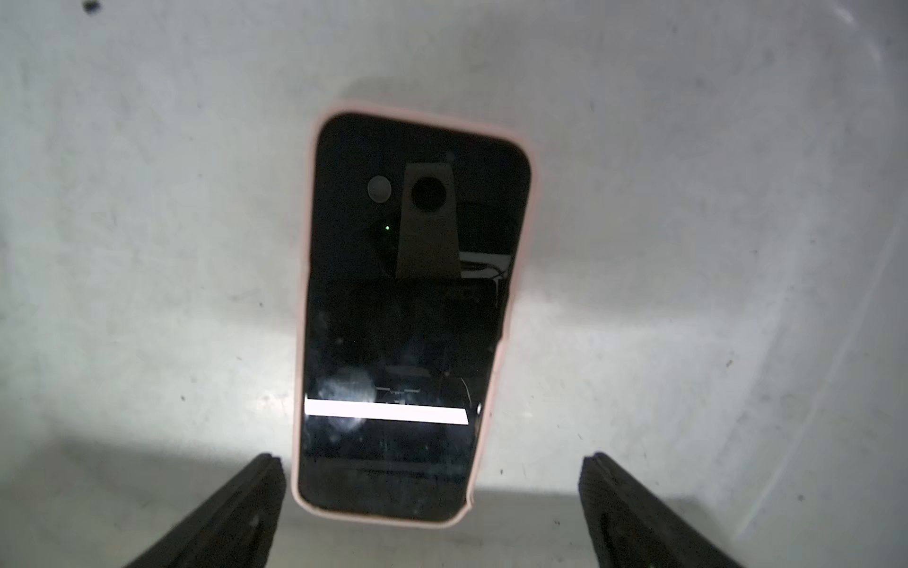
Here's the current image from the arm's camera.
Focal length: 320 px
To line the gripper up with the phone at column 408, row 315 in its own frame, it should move 1.4cm left and 2.6cm up.
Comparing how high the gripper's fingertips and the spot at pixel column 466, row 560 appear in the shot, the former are higher.
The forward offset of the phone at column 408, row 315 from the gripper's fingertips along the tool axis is 3.7cm.
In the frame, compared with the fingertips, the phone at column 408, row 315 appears higher.
